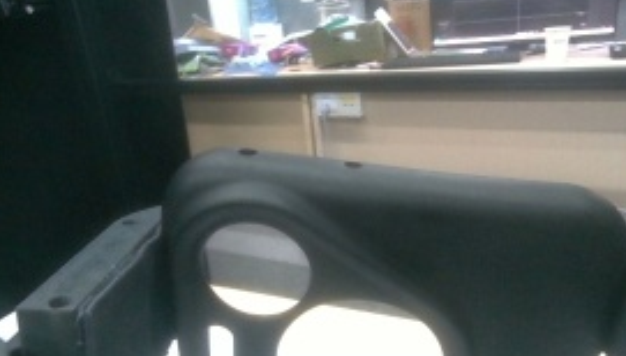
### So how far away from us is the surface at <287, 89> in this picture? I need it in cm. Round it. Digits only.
130

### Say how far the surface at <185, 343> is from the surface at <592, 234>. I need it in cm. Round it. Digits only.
7

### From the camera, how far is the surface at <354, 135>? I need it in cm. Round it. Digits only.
173

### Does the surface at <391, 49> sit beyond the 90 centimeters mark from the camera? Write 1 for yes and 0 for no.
1

